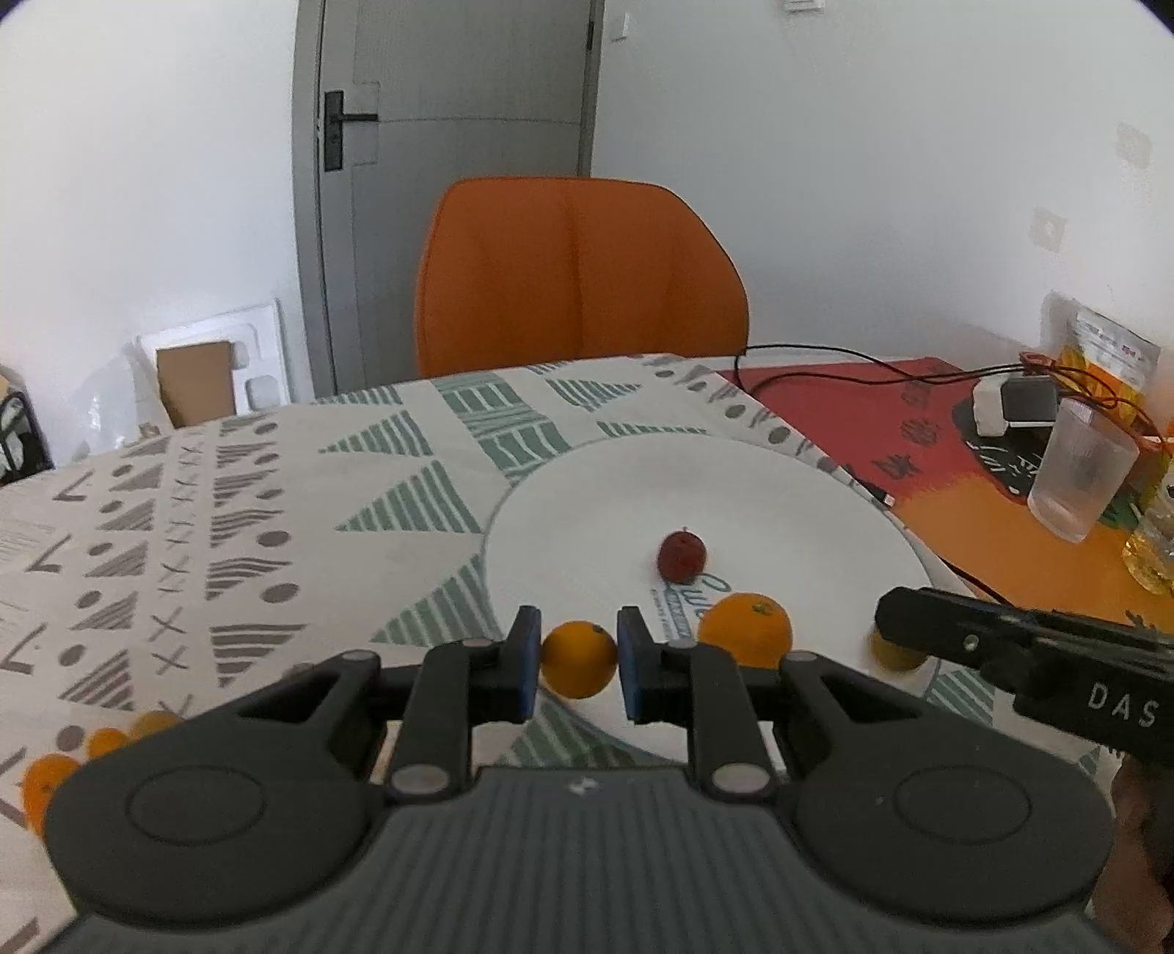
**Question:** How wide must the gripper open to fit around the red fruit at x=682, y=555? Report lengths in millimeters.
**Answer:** Approx. 24 millimeters

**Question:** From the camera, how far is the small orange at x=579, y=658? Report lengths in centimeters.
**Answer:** Approx. 12.9 centimeters

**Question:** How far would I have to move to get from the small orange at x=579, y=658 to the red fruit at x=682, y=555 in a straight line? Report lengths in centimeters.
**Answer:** Approx. 13.0 centimeters

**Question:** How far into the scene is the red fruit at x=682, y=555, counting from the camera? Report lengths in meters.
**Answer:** Approx. 0.249 meters

